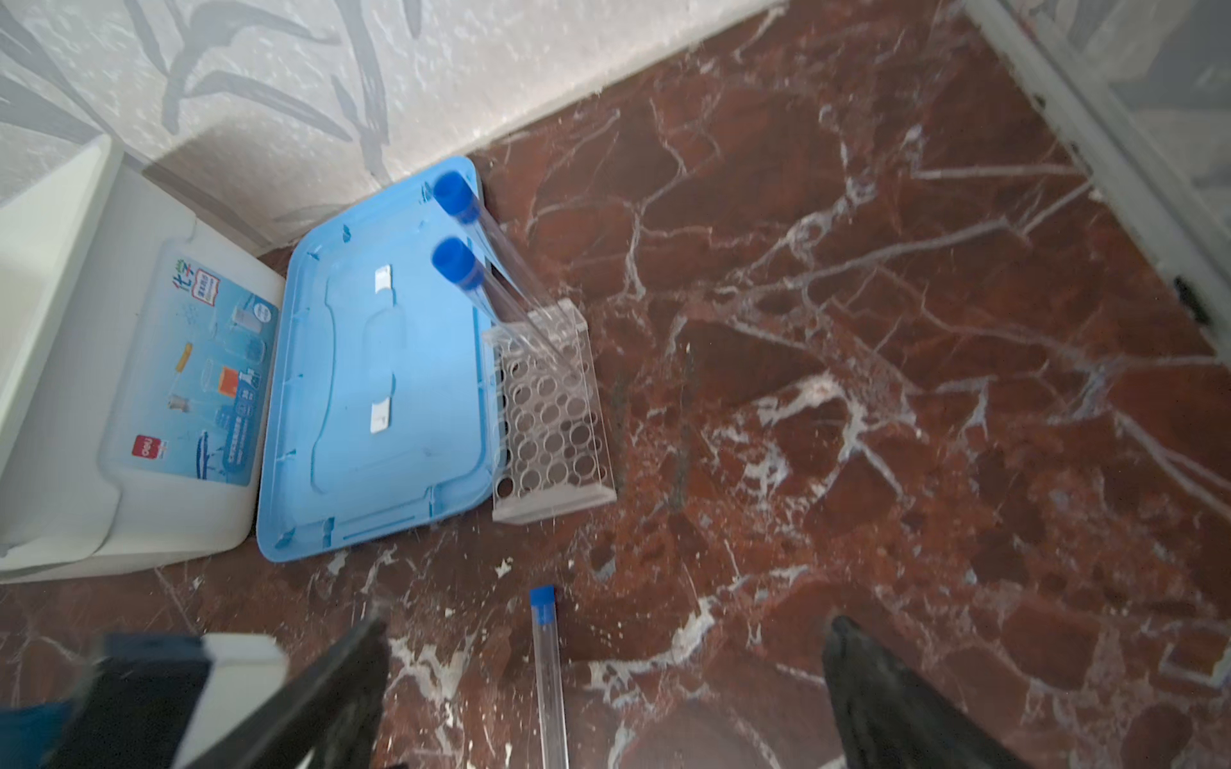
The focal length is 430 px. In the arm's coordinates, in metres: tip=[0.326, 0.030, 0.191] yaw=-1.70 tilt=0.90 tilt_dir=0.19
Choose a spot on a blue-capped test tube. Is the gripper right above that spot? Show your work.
Blue-capped test tube: pixel (545, 594)
Where the gripper would land: (710, 592)
Error right in the picture ≈ -0.103 m
Error up in the picture ≈ 0.000 m
Picture right, in the arm's axes = (cos(yaw), sin(yaw)) = (cos(-1.70), sin(-1.70)) = (-0.129, -0.992)
Picture up, in the arm's axes = (-sin(yaw), cos(yaw)) = (0.992, -0.129)
Move = error right * picture right + error up * picture up = -0.103 * (-0.129, -0.992) + 0.000 * (0.992, -0.129) = (0.013, 0.102) m
Target = tip + move = (0.326, 0.030) + (0.013, 0.102) = (0.339, 0.132) m
Distance to move = sqrt(0.013^2 + 0.102^2) = 0.103 m
Lined up (within 0.02 m)? 0.103 >= 0.02, so no
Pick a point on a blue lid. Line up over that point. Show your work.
Blue lid: pixel (378, 329)
Where the gripper would land: (710, 592)
Error right in the picture ≈ -0.289 m
Error up in the picture ≈ 0.216 m
Picture right, in the arm's axes = (cos(yaw), sin(yaw)) = (cos(-1.70), sin(-1.70)) = (-0.129, -0.992)
Picture up, in the arm's axes = (-sin(yaw), cos(yaw)) = (0.992, -0.129)
Move = error right * picture right + error up * picture up = -0.289 * (-0.129, -0.992) + 0.216 * (0.992, -0.129) = (0.252, 0.259) m
Target = tip + move = (0.326, 0.030) + (0.252, 0.259) = (0.578, 0.289) m
Distance to move = sqrt(0.252^2 + 0.259^2) = 0.361 m
Lined up before the move (within 0.02 m)? 0.361 >= 0.02, so no
